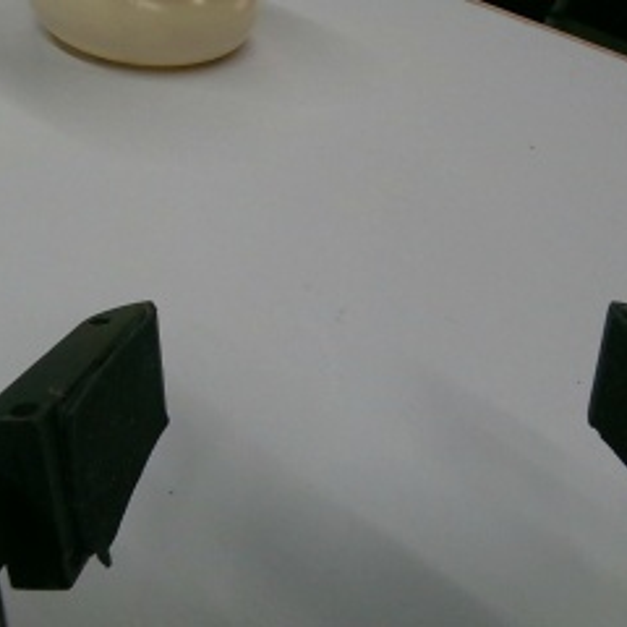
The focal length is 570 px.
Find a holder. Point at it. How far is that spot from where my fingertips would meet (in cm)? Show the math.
Where the fingertips would meet: at (372, 356), depth ≈ 11.2 cm
Holder: at (142, 30), depth ≈ 23.2 cm
Ahead = object depth - fingertip depth = 23.2 - 11.2 = 12.0 cm
Right of the fingertips ≈ -8.5 cm
Down from the fingertips ≈ -12.5 cm
Straight-line distance = sqrt(ahead^2 + right^2 + down^2) = sqrt(12.0^2 + (-8.5)^2 + (-12.5)^2) = 19.3 cm
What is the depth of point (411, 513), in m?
0.132
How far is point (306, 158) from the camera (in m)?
0.223
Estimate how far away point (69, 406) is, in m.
0.068
